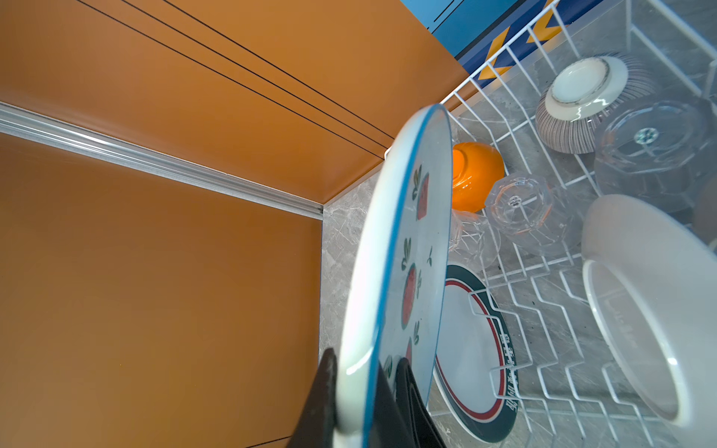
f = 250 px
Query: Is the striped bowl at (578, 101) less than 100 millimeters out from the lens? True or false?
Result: false
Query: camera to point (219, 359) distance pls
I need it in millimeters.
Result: 625 millimeters
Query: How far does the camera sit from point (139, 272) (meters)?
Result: 0.581 meters
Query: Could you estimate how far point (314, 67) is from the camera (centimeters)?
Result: 45.6 centimeters
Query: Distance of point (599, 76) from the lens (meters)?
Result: 0.264 meters
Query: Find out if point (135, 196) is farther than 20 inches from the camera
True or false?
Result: true
